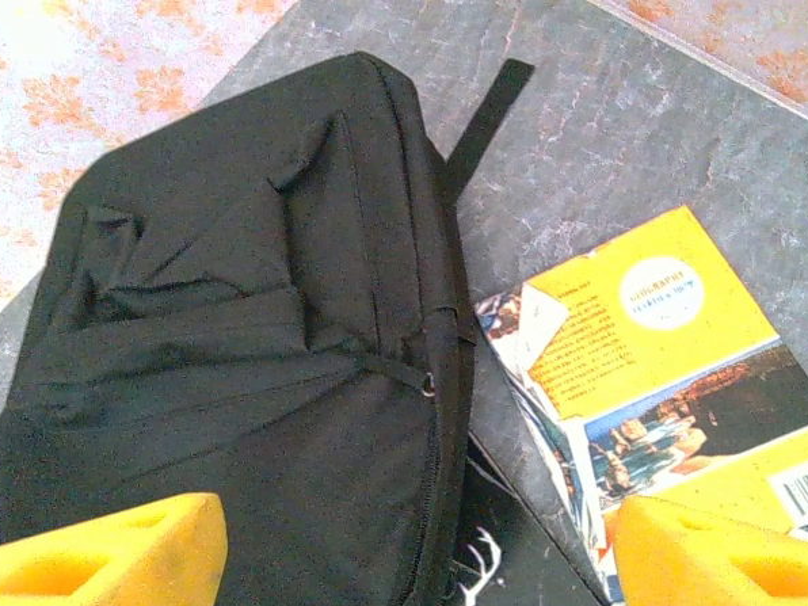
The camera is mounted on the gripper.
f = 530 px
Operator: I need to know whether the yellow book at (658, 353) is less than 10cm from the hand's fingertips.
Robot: no
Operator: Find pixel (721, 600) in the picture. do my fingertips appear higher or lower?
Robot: higher
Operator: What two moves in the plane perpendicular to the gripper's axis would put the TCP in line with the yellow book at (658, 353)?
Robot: right by 15.2cm, down by 9.3cm
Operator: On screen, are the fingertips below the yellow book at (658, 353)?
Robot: yes
